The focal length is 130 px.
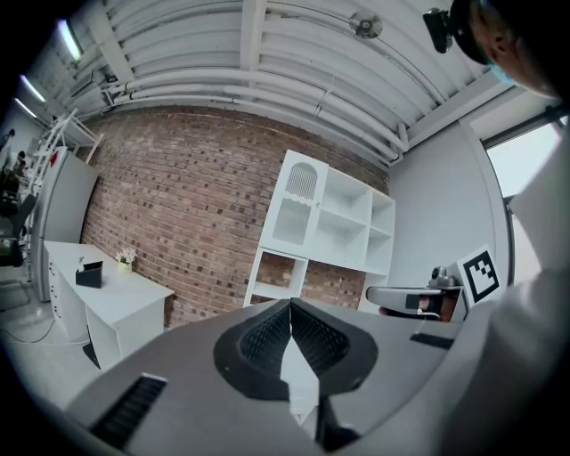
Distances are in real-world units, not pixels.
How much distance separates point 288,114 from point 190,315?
197.1 cm

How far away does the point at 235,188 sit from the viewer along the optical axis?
1.024 metres

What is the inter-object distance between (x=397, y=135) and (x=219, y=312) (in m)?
2.551

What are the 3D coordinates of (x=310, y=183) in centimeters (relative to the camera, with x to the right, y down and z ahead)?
(14.8, -28.0, 81.5)

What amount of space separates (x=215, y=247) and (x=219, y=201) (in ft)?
1.170

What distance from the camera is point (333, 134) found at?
1.235 metres

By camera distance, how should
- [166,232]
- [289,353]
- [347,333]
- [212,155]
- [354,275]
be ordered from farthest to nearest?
[354,275] → [212,155] → [166,232] → [289,353] → [347,333]

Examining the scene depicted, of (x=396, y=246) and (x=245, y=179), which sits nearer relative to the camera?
(x=245, y=179)

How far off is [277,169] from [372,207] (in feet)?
3.149

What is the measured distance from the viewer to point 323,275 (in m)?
1.085

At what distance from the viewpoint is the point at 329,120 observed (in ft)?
3.351

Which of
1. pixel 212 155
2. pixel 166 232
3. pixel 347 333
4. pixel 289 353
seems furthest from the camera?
pixel 212 155

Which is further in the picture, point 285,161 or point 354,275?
point 354,275

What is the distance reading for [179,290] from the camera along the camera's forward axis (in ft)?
2.709

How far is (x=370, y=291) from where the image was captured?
183mm

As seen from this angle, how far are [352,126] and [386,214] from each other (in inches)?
35.04

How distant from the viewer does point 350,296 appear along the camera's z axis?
1.114 metres

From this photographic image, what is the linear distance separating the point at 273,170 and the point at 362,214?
820 mm

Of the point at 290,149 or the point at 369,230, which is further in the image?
the point at 290,149

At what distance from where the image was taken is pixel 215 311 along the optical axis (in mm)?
867

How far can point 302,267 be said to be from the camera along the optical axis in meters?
0.782

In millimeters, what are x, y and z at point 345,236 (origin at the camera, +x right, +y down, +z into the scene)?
(489, 69, 1074)

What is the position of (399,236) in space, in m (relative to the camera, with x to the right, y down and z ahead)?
(1.188, 0.087, 1.173)
